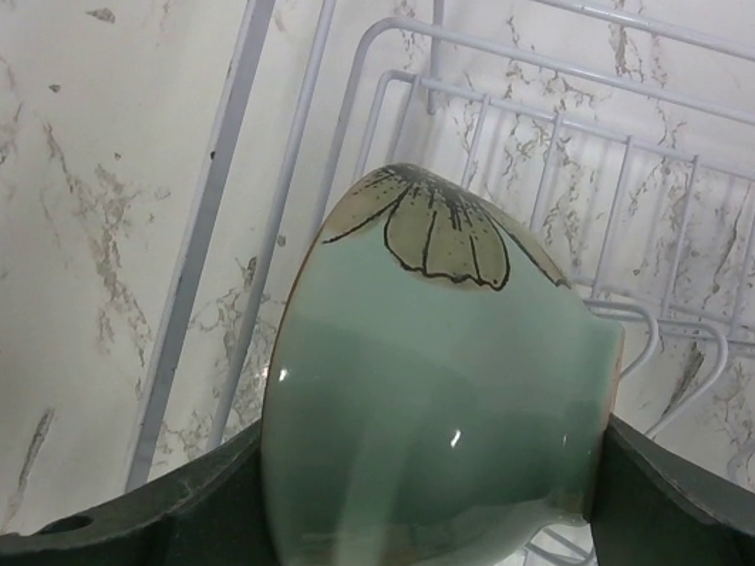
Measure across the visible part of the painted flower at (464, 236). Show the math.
True size ≈ 5.4 cm
Endpoints: (345, 195), (560, 270)
Size in the image = √((560 - 345)² + (270 - 195)²) = 228 px
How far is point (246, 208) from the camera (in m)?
0.240
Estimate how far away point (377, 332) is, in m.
0.106
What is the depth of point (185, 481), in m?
0.094
